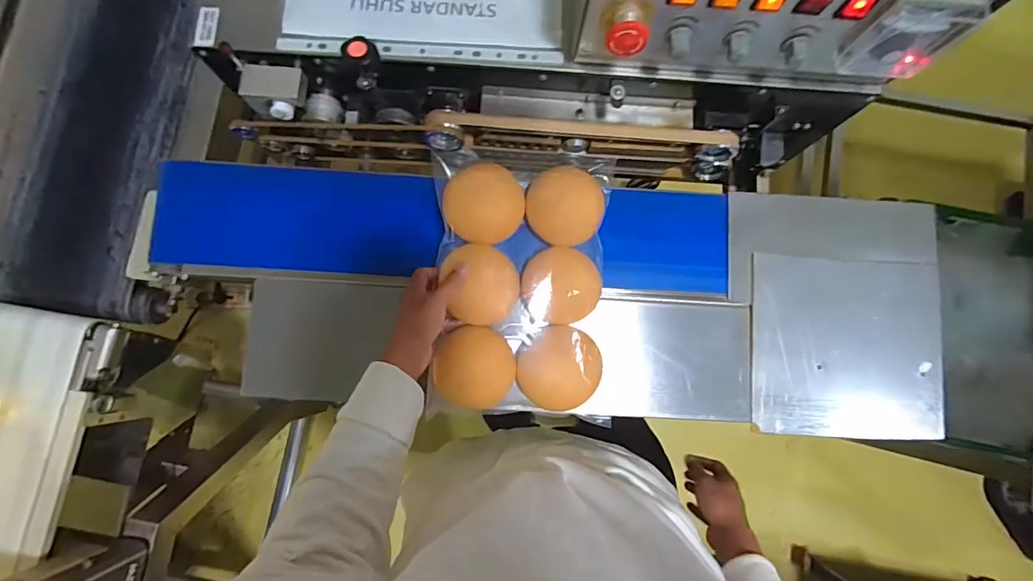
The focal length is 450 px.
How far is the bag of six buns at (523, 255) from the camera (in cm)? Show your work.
Endpoints: (490, 158), (490, 410)
True span ≈ 30.7 cm
Span in the image = 410 − 158 = 252 px
Depth = focal length × true span / span in the image = 450 × 30.7 / 252 = 54.8 cm
